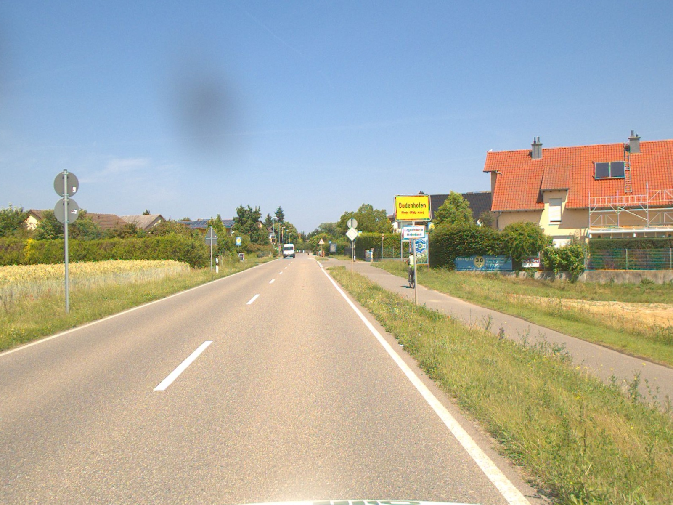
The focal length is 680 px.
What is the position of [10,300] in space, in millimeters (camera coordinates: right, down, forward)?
(-8914, 1242, 18481)

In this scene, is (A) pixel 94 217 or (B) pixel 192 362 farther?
(A) pixel 94 217

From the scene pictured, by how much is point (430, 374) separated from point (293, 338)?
3.99 metres

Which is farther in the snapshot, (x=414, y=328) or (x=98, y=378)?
(x=414, y=328)

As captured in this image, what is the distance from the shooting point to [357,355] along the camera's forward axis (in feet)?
33.2

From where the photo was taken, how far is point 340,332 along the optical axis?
42.6 feet

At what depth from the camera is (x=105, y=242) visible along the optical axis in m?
59.6

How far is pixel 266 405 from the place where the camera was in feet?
22.3

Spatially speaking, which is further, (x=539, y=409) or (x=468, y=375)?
(x=468, y=375)

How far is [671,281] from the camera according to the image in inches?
1666

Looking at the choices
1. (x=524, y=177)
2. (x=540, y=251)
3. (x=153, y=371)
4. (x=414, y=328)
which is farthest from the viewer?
(x=524, y=177)

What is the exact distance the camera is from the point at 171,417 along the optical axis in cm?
636

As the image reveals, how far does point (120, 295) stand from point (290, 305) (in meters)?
6.82

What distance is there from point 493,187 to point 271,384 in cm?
5472

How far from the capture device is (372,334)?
12652 mm

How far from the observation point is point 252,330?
13.1 meters

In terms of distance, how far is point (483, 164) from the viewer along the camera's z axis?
198 feet

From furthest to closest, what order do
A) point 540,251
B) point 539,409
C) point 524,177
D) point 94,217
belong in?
point 94,217
point 524,177
point 540,251
point 539,409

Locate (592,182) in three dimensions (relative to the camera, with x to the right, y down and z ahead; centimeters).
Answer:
(2051, -534, 5471)

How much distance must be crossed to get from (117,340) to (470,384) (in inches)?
286

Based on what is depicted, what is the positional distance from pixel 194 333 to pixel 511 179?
49.0 meters

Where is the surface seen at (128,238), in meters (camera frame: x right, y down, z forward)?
(-19.15, -1.20, 62.28)

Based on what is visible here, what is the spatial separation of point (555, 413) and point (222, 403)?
10.7ft
